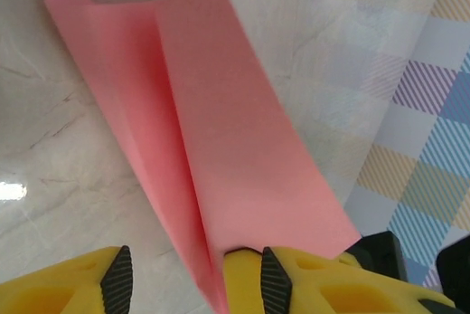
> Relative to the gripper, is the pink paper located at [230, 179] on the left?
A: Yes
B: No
B
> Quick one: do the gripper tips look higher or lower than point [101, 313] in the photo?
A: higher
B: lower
A
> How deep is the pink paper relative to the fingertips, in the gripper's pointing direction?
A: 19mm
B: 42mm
B
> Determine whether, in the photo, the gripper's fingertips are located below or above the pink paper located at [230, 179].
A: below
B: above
A
